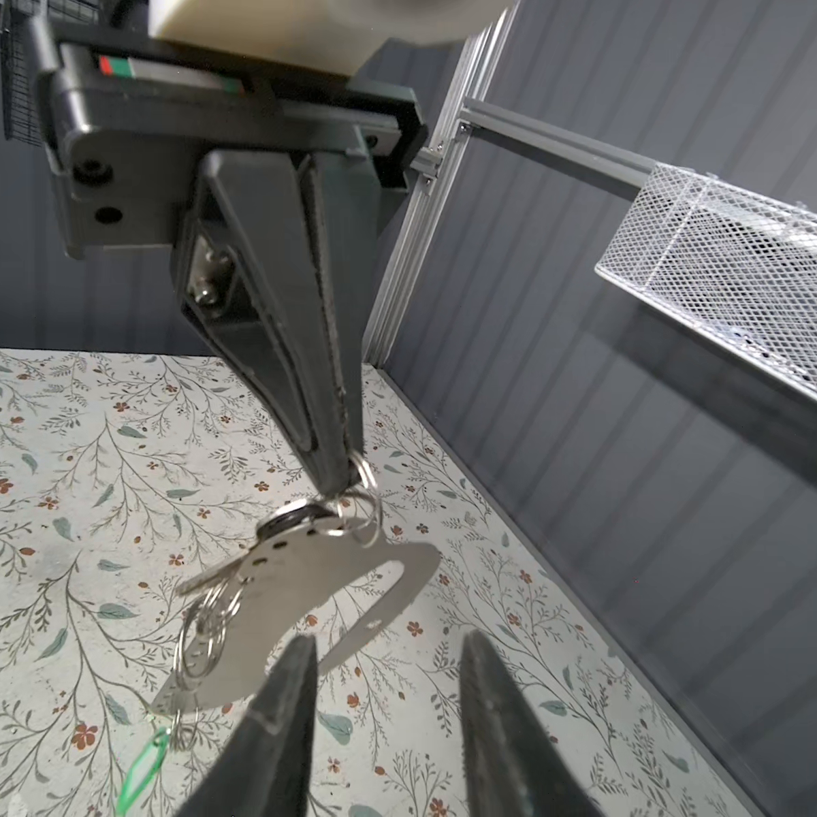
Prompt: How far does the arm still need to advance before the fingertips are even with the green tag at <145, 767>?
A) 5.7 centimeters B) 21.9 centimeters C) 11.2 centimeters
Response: C)

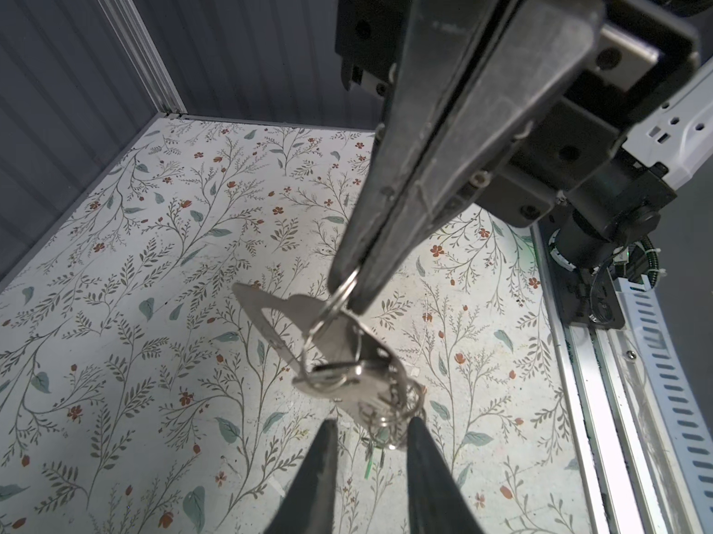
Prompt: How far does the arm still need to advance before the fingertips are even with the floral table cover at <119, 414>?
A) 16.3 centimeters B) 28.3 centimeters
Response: A)

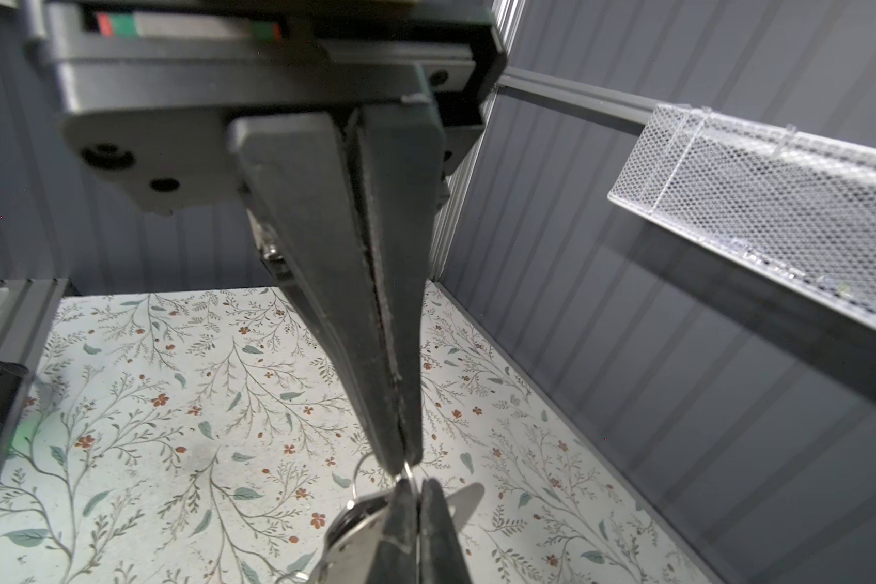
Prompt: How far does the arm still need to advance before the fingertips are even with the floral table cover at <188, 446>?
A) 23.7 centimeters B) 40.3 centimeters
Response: A)

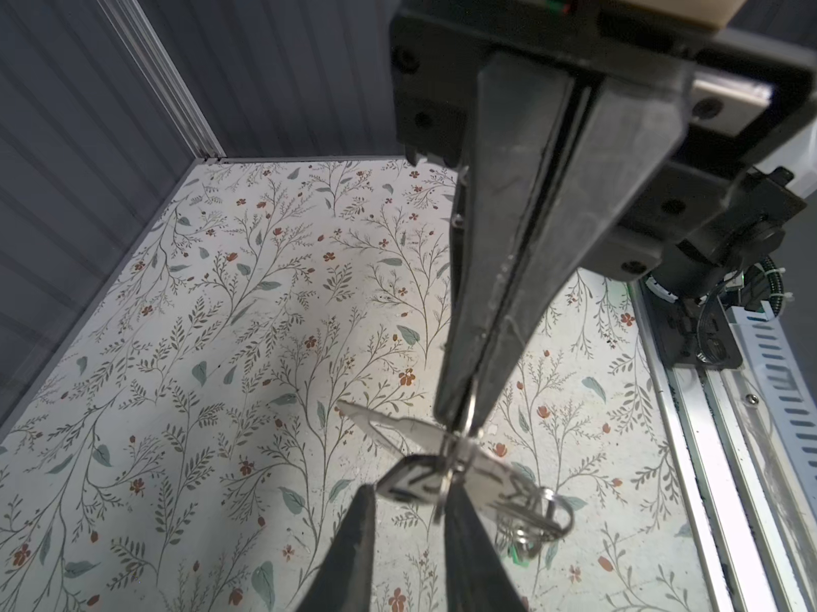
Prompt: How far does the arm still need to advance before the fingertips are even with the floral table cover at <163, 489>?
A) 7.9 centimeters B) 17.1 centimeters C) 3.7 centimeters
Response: B)

